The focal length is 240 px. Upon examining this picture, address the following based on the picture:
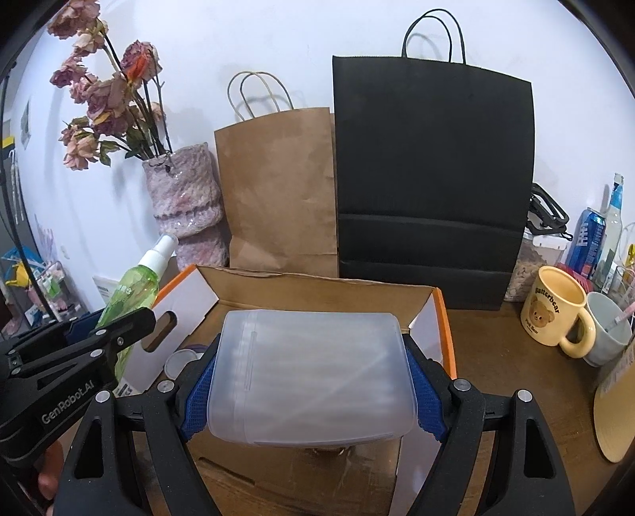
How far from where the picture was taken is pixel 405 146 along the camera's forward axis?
230mm

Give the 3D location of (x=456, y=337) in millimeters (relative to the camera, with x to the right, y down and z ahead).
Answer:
(179, 85, 260)

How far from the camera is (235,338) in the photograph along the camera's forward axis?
0.096 metres

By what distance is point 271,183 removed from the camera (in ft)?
1.104

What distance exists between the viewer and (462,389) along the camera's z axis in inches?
2.62

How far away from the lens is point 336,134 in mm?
244

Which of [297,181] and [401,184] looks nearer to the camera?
[401,184]

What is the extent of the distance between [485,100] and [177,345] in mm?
472

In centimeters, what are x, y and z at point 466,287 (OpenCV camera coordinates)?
(20.7, 2.5, 28.4)

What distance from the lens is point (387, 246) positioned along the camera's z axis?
292 mm

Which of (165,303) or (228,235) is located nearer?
(165,303)

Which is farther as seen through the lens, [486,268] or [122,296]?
[486,268]

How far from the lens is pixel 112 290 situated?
0.779 metres

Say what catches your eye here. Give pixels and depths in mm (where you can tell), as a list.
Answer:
- frosted translucent plastic container [314,373]: 88 mm
- round lid [181,363]
- yellow bear mug [556,314]
- grey cup [607,337]

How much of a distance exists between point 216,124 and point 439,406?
1.580 feet

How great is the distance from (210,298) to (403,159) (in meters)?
0.317

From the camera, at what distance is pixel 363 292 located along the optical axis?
26.8 cm

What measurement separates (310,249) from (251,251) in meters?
0.112
